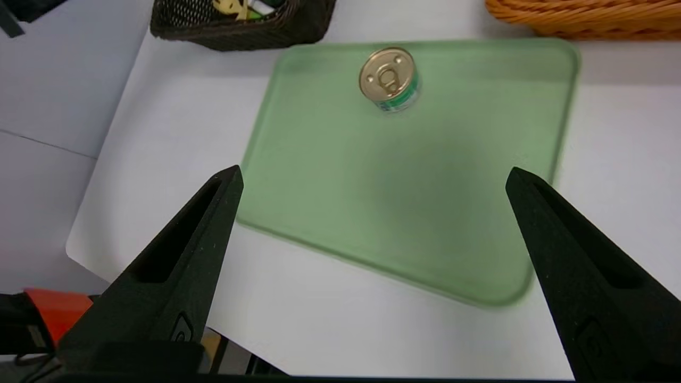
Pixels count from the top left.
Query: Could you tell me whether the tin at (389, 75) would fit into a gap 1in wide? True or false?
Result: false
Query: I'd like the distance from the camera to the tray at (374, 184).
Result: approximately 39.9cm
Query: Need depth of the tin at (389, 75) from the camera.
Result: approximately 37.8cm
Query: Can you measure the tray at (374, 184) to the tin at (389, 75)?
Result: approximately 12.1cm
